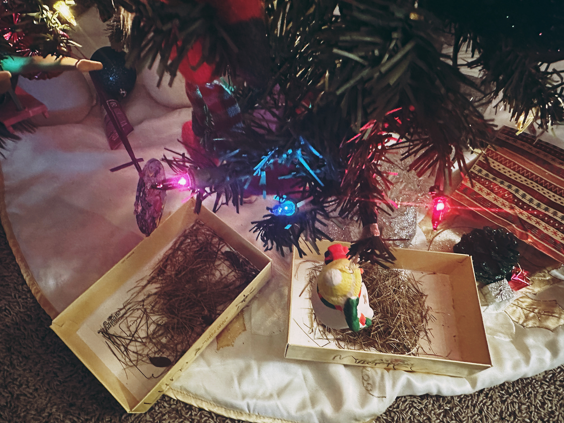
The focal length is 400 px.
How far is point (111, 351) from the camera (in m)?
0.42
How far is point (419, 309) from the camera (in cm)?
45.2
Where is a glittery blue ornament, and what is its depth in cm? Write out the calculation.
Location: (114, 72)
Endpoints: (101, 48), (126, 95)
Span in the image = sqrt((126 - 101)^2 + (95 - 48)^2) = 53 px
Real span: about 7.1 cm
Distance = focal length * real span / span in the image = 400 * 7.1 / 53 = 53.6 cm
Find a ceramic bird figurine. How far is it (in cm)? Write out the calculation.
Location: (342, 292)
Endpoints: (333, 244), (347, 327)
Span in the image = sqrt((347 - 333)^2 + (327 - 244)^2) = 84 px
Real span: about 7.8 cm
Distance = focal length * real span / span in the image = 400 * 7.8 / 84 = 37.1 cm
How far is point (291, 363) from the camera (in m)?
0.45
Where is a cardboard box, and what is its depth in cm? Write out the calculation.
Location: (133, 271)
Endpoints: (88, 367), (230, 228)
Span in the image = sqrt((230 - 88)^2 + (367 - 228)^2) = 199 px
Real span: about 21.4 cm
Distance = focal length * real span / span in the image = 400 * 21.4 / 199 = 43.0 cm
